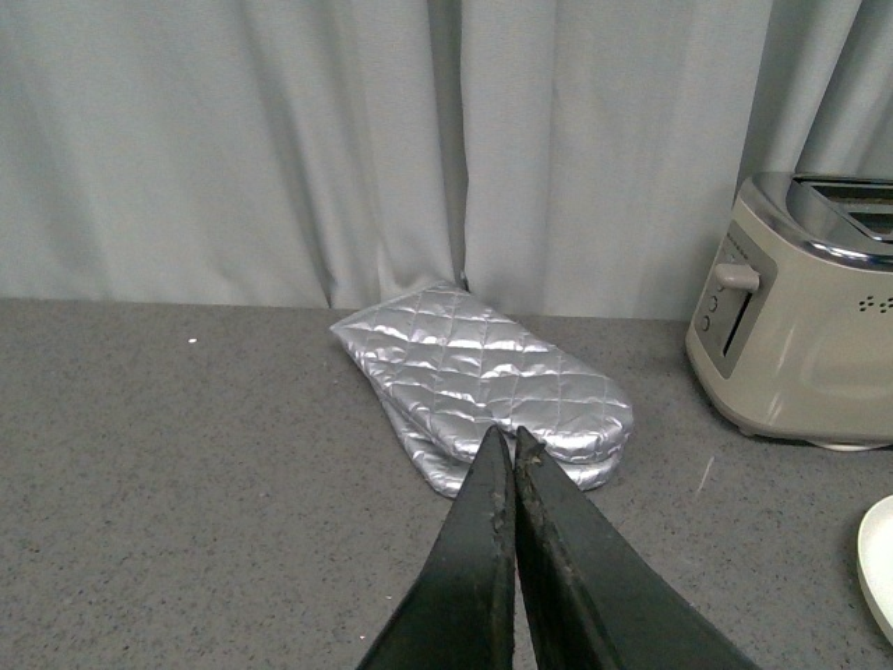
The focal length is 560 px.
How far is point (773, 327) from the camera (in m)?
0.414
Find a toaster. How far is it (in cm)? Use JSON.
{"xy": [789, 338], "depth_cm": 41.1}
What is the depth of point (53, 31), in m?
0.468
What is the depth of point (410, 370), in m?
0.487
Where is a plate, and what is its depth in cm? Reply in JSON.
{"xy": [875, 531], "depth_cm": 39.0}
